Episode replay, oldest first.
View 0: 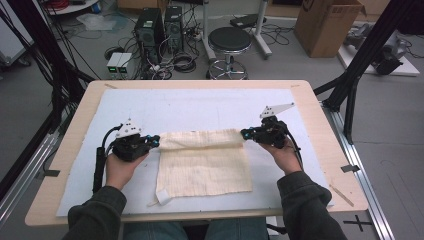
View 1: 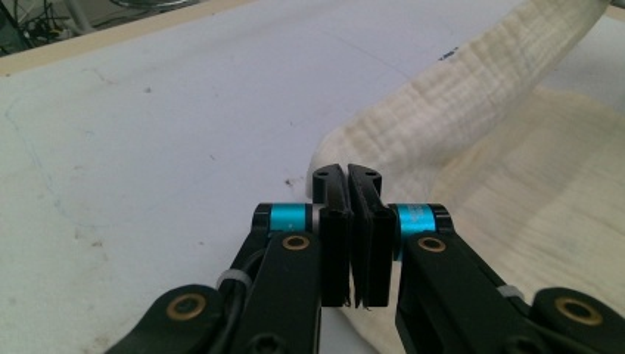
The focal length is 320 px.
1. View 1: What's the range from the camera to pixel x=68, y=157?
0.217 metres
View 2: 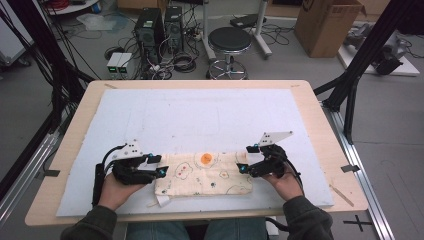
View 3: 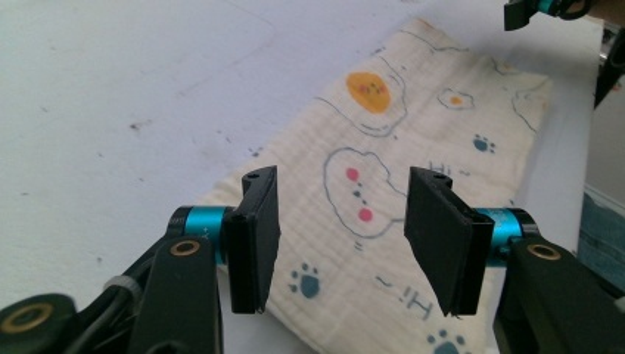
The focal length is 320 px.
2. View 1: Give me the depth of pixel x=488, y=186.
0.218 metres
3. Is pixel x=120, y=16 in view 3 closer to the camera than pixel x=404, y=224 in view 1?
no
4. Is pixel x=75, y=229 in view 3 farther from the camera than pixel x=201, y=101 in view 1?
no
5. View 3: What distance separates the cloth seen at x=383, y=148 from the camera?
0.211 metres
